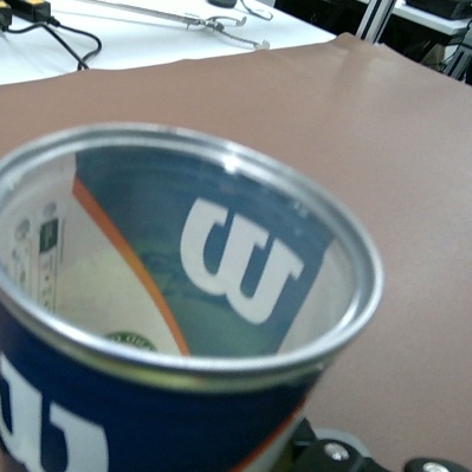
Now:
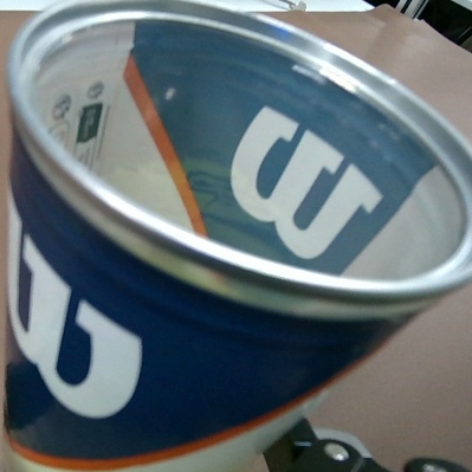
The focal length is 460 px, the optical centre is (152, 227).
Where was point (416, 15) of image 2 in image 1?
[377, 39]
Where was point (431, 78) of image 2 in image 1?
[397, 100]
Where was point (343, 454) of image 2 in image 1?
on the gripper
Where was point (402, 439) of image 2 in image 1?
out of view
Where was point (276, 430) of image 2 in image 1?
on the gripper
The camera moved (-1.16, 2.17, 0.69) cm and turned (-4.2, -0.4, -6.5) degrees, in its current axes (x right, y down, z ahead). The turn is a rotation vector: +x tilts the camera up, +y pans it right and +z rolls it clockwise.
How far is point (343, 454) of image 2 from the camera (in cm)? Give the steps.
Same point in image 1: it moves with the camera, so can't triangulate
Depth by eye ~ 10.3 cm
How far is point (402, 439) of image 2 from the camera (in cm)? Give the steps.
Same point in image 1: out of view, so can't triangulate
Depth by eye ~ 27.4 cm
